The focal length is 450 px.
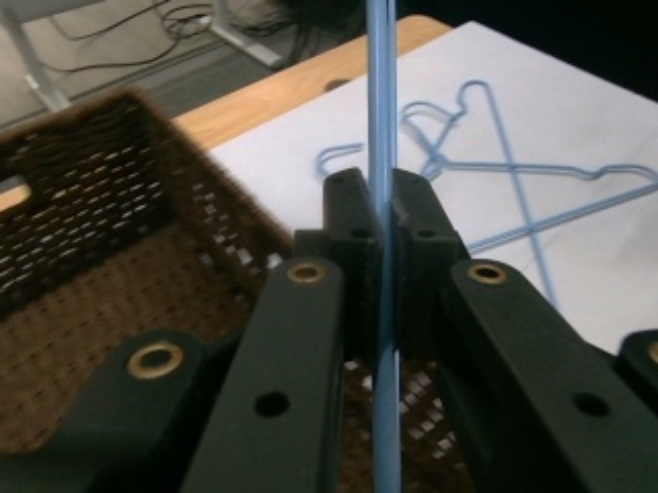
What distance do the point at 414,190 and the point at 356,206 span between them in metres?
0.017

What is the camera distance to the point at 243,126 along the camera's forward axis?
20.30 inches

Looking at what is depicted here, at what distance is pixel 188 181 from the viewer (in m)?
0.313

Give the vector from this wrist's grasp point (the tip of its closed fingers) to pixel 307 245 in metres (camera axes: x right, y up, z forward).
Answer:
(-0.012, -0.004, -0.009)

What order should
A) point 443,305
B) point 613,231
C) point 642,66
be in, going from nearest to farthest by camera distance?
point 443,305, point 613,231, point 642,66

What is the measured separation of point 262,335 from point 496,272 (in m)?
0.044

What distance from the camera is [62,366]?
301 millimetres

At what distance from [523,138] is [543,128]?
0.117 ft

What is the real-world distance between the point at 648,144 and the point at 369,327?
53.3cm

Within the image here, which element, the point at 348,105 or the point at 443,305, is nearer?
the point at 443,305

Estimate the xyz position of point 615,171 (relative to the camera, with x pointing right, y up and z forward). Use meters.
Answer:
(0.296, 0.078, 0.449)

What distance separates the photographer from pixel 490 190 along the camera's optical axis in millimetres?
428

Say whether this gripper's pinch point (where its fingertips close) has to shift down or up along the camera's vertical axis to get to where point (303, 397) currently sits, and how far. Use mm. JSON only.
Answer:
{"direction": "down", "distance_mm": 23}

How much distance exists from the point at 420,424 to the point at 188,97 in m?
1.678

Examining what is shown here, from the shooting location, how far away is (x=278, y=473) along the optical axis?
46 millimetres

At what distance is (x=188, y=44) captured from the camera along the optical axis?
1.920 m

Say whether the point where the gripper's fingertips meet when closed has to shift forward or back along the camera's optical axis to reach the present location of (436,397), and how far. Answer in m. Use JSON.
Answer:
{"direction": "forward", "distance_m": 0.094}

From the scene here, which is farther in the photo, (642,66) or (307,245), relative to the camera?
(642,66)

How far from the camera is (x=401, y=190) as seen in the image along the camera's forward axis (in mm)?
109

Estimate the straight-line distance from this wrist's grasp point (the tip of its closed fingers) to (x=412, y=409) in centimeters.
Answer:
14.8

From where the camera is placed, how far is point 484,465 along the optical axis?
0.224 ft

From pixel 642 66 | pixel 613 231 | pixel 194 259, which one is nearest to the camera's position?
pixel 194 259

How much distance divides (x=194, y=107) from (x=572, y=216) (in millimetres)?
1487

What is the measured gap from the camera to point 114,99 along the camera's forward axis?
304mm

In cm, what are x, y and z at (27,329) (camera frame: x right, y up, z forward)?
(-21.2, -5.9, 31.7)

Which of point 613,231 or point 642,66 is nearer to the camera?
point 613,231

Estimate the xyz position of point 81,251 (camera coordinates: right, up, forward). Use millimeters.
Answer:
(-196, -4, 357)
